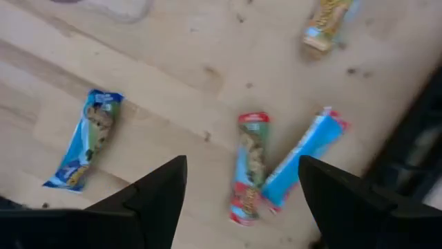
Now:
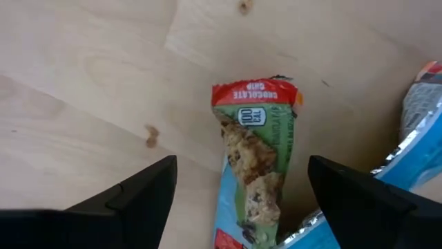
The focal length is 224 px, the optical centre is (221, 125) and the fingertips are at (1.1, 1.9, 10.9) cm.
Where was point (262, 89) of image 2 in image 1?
[257, 116]
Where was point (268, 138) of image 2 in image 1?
[259, 134]
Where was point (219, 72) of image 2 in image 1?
[239, 109]
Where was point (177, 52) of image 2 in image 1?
[222, 101]
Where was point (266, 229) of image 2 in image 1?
[259, 175]
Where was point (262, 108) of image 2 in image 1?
[257, 123]
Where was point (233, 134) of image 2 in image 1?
[245, 133]
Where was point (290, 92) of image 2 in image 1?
[266, 117]
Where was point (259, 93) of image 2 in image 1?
[256, 117]
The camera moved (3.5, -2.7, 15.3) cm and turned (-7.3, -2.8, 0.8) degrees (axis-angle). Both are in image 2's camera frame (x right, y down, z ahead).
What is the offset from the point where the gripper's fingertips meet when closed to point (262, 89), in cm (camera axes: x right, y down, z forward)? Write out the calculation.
In image 1: (257, 116)
Lens distortion: small
Corrected for the turn = (257, 116) rotated by (7.3, 2.8, -0.8) degrees = (269, 86)
Disparity in x = 269 − 262 = 7 px, too small to triangulate
Depth by eye ≈ 9.6 cm
Right of the camera = (x − centre x) × depth ÷ focal length = (262 − 221) × 9.6 ÷ 224 = 1.8 cm
Down from the camera = (y − centre y) × depth ÷ focal length = (89 − 125) × 9.6 ÷ 224 = -1.5 cm
Offset = (right, down, depth) − fingertips = (1.8, -1.5, 9.6) − (1.1, 1.9, 10.9) = (0.7, -3.4, -1.3) cm
Is that point where the fingertips would close? no
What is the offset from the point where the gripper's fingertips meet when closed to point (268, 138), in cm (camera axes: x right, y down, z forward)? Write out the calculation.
In image 1: (259, 134)
Lens distortion: small
Corrected for the turn = (259, 134) rotated by (7.3, 2.8, -0.8) degrees = (270, 105)
Disparity in y = 105 − 138 = -33 px
Pixels from centre = 105 − 125 = -20 px
Depth = (focal length × move down − pixels from centre × move ahead) ÷ disparity = (224 × (-2.7) − (-20) × 15.3) ÷ (-33) = (-604.8 − (-306)) ÷ (-33) = -298.8 ÷ (-33) = 9.1 cm
Right of the camera = (x − centre x) × depth ÷ focal length = (268 − 221) × 9.1 ÷ 224 = 1.9 cm
Down from the camera = (y − centre y) × depth ÷ focal length = (138 − 125) × 9.1 ÷ 224 = 0.5 cm
Offset = (right, down, depth) − fingertips = (1.9, 0.5, 9.1) − (1.1, 1.9, 10.9) = (0.8, -1.4, -1.8) cm
Is that point where the fingertips would close? no
